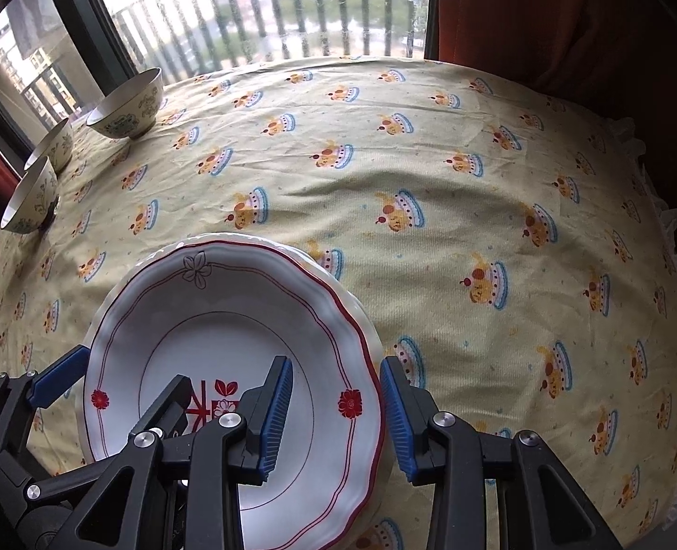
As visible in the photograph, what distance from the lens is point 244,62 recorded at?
5.565 ft

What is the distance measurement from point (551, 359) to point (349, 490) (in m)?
0.159

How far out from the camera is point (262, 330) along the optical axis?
5.46 inches

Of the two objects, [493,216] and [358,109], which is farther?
[358,109]

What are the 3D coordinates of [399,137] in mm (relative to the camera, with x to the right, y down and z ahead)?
(58, -131, 248)

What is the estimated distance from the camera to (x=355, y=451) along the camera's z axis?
0.329 feet

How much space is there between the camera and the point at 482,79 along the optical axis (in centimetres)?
29.3

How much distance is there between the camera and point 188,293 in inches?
5.66

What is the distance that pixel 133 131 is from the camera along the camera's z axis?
0.281m

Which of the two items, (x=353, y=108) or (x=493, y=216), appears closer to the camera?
(x=493, y=216)

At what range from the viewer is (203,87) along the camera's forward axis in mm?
340

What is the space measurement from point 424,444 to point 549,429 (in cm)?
14.7

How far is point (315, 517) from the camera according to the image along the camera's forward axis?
0.289 feet

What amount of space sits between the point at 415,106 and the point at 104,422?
0.382 metres

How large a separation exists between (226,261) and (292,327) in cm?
4.8

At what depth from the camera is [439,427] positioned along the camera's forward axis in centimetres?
7.0

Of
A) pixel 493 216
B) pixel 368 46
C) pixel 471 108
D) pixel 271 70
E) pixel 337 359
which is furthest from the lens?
pixel 368 46

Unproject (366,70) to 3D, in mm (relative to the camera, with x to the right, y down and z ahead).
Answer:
(37, -272, 314)

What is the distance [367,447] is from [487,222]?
182mm

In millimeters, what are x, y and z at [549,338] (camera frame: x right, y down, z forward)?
(148, 42, 161)

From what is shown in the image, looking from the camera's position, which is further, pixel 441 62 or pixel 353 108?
pixel 441 62

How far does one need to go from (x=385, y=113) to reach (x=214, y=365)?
0.908 feet

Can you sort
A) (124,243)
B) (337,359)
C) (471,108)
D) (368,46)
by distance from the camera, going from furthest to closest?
(368,46)
(471,108)
(124,243)
(337,359)
